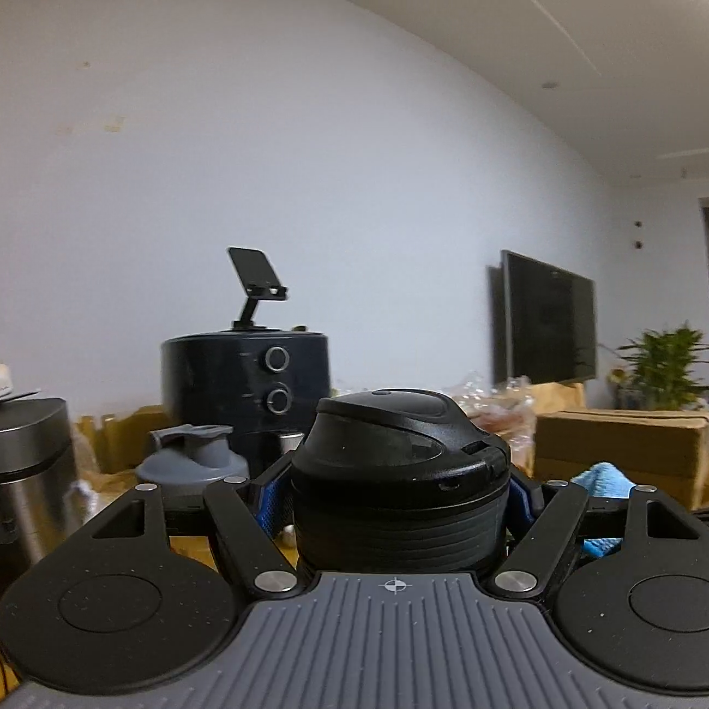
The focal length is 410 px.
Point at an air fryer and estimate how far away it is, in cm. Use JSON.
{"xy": [245, 382], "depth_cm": 49.7}
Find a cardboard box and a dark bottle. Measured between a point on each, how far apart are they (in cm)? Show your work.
Cardboard box: at (621, 447), depth ~ 42.8 cm
Dark bottle: at (400, 480), depth ~ 8.8 cm
Difference across the image ~ 28.0 cm
Depth difference = 42.8 - 8.8 = 34.0 cm
Straight-line distance = sqrt(difference across the image**2 + depth difference**2) = sqrt(28.0**2 + 34.0**2) = 44.0 cm
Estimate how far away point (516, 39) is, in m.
1.26
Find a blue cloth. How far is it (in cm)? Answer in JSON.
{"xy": [601, 480], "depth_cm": 23.8}
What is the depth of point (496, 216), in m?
1.59
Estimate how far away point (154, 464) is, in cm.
25.2
